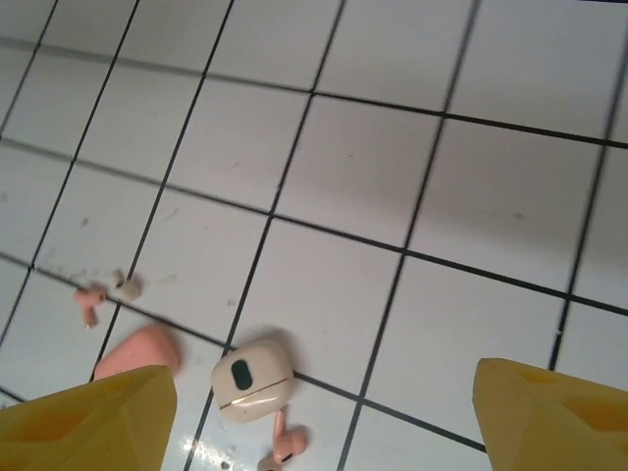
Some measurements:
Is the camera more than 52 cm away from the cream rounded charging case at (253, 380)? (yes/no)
No.
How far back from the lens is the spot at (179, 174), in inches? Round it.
Its depth is about 12 in.
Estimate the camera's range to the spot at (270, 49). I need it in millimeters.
About 315 mm from the camera.
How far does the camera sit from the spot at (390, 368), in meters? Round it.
0.25 m.
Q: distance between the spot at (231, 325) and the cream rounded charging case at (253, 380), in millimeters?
Just about 47 mm.
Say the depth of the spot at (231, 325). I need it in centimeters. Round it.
The spot at (231, 325) sits about 28 cm away.
